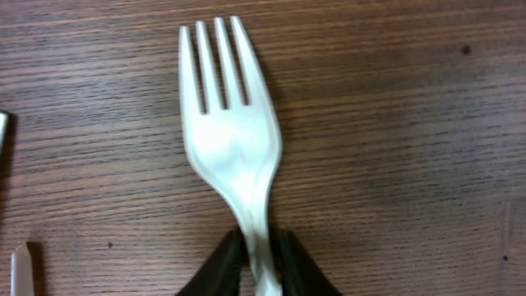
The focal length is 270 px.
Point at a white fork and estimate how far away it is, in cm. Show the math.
Pixel: (233, 136)
Edges: (191, 163), (280, 153)
Size in the image = sqrt((280 - 191)^2 + (163 - 153)^2) = 90 px
Actual size ≈ 3.2 cm
Depth = focal length * actual size / size in the image = 270 * 3.2 / 90 = 9.6 cm
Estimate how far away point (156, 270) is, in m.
0.100
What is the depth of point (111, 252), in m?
0.098
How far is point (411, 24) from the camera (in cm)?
9.5
